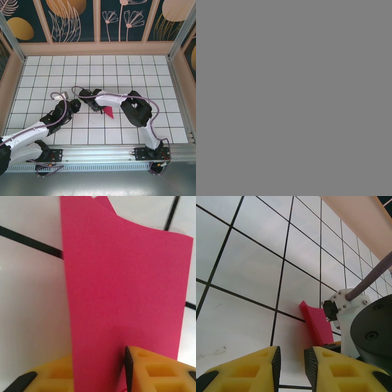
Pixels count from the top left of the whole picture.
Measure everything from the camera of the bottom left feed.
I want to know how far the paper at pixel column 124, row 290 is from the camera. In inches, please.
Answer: 3.5 in
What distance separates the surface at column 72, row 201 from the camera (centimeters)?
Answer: 7.6 cm
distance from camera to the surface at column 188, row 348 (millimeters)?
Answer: 118 mm
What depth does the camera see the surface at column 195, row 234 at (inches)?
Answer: 4.1 in
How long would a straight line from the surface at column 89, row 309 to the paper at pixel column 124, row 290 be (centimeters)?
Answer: 2.3 cm
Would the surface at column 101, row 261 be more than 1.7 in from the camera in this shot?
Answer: yes
